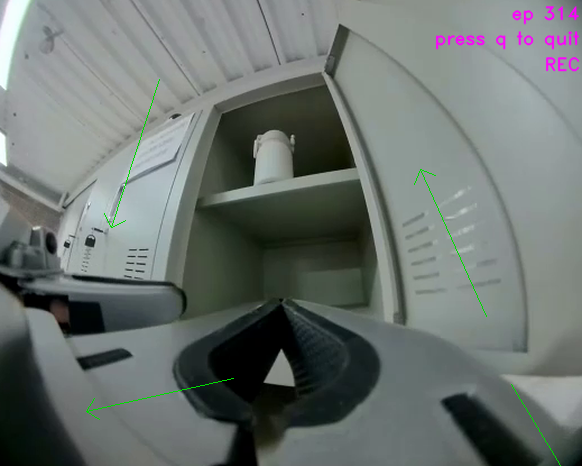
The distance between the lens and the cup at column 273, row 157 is 27 centimeters.
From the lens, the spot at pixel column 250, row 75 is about 95 centimeters away.
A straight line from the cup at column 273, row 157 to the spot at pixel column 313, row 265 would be 37 centimeters long.
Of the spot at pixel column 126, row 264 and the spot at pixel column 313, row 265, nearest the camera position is the spot at pixel column 126, row 264.
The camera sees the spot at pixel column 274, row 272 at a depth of 56 centimeters.
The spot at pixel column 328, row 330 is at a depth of 7 centimeters.
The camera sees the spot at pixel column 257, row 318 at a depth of 9 centimeters.
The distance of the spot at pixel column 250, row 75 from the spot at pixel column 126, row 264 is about 144 centimeters.
